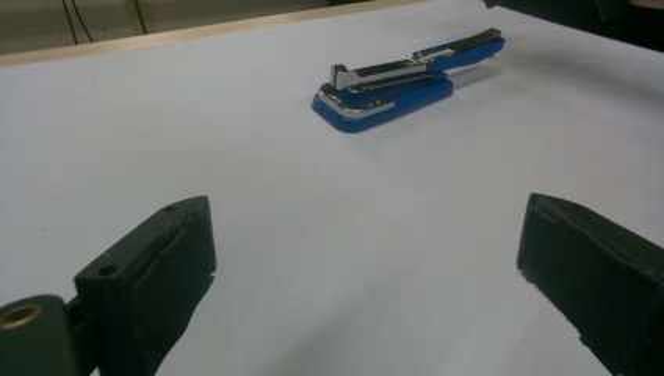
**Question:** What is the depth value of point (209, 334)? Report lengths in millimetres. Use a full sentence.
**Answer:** Point (209, 334) lies at roughly 144 mm from the camera.

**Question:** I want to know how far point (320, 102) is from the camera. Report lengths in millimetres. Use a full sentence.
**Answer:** The estimated depth of point (320, 102) from the camera is 276 mm.

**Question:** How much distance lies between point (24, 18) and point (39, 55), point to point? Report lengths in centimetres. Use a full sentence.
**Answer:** The distance separating point (24, 18) and point (39, 55) is roughly 96.6 cm.

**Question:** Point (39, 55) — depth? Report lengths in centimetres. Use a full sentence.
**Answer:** Seen from the camera, point (39, 55) lies at a depth of 36.8 cm.

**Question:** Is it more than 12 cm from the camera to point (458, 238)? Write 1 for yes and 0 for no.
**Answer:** 1

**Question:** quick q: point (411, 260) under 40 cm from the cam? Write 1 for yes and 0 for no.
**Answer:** 1

